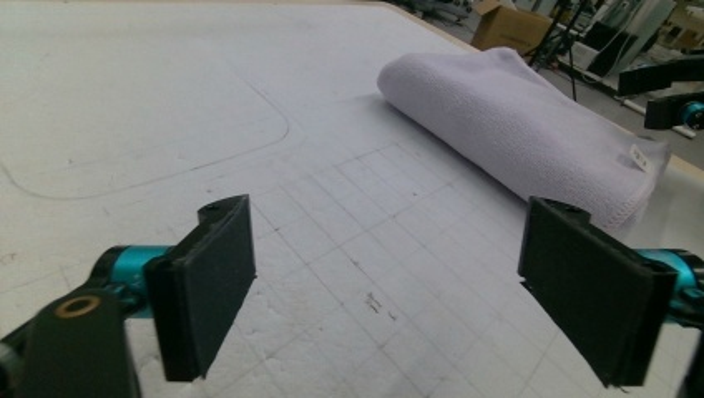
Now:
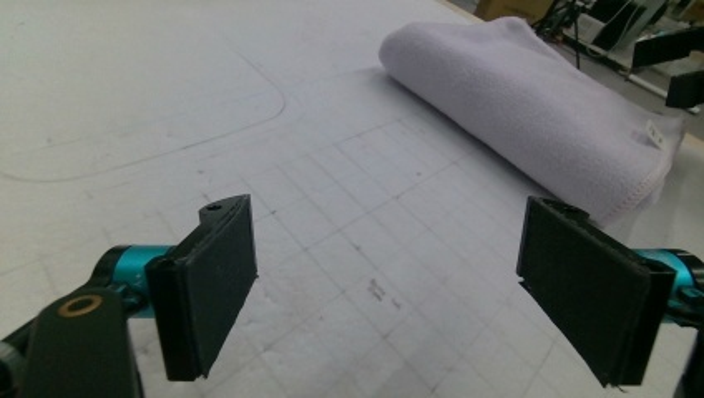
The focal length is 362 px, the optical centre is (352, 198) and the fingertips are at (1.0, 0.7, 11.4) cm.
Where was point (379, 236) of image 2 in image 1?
[376, 252]
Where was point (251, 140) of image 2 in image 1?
[256, 161]
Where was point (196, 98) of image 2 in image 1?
[206, 123]
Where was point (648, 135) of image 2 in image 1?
[632, 158]
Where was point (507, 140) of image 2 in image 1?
[499, 162]
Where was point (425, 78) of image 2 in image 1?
[421, 105]
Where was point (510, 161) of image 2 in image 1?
[502, 183]
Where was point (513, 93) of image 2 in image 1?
[504, 119]
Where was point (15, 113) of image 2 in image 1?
[40, 136]
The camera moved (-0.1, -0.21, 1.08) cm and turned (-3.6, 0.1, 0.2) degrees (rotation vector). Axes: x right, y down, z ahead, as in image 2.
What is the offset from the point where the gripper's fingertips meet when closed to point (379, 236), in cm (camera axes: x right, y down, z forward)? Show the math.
Same point in image 1: (376, 252)
Lens distortion: small
Corrected for the turn = (376, 252) rotated by (3.6, -0.1, -0.2) degrees = (375, 229)
Shift in y = 229 - 236 = -7 px, too small to triangulate
Estimated depth ≈ 16.8 cm
Right of the camera = (x - centre x) * depth / focal length = (379 - 352) * 16.8 / 362 = 1.3 cm
Down from the camera = (y - centre y) * depth / focal length = (236 - 198) * 16.8 / 362 = 1.8 cm
From the fingertips = (right, down, depth) - fingertips = (1.3, 1.8, 16.8) - (1.0, 0.7, 11.4) = (0.3, 1.1, 5.4) cm
Would the fingertips close on that exact spot? no
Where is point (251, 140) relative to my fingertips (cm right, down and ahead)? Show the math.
Same point in image 1: (256, 161)
Lens distortion: small
Corrected for the turn = (256, 161) rotated by (3.6, -0.1, -0.2) degrees = (254, 138)
Shift in x = 254 - 251 = 3 px, too small to triangulate
Estimated depth ≈ 19.1 cm
Right of the camera = (x - centre x) * depth / focal length = (251 - 352) * 19.1 / 362 = -5.3 cm
Down from the camera = (y - centre y) * depth / focal length = (140 - 198) * 19.1 / 362 = -3.1 cm
From the fingertips = (right, down, depth) - fingertips = (-5.3, -3.1, 19.1) - (1.0, 0.7, 11.4) = (-6.3, -3.8, 7.7) cm
Would the fingertips close on that exact spot? no
